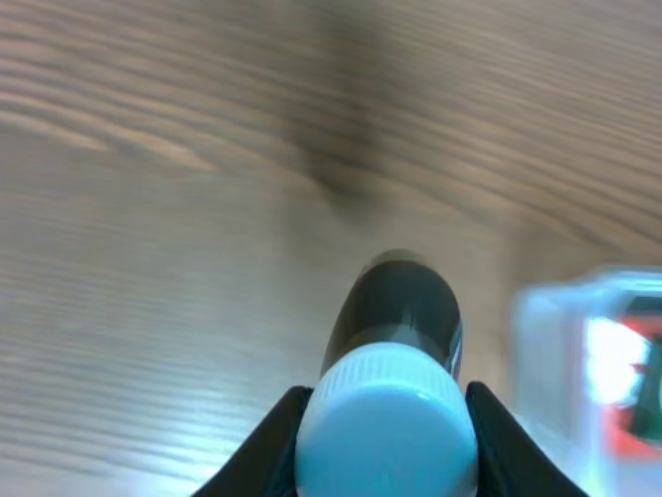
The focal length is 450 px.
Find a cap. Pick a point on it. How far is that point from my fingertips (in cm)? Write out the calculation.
Where the fingertips would meet: at (370, 407), depth ≈ 9.5 cm
Cap: at (388, 446), depth ≈ 7.3 cm
Ahead = object depth - fingertip depth = 7.3 - 9.5 = -2.2 cm
Right of the fingertips ≈ 0.3 cm
Down from the fingertips ≈ -0.1 cm
Straight-line distance = √(ahead² + right² + down²) = √((-2.2)² + 0.3² + (-0.1)²) = 2.2 cm
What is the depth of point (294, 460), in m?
0.07
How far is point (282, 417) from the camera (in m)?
0.08
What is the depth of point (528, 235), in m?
0.31
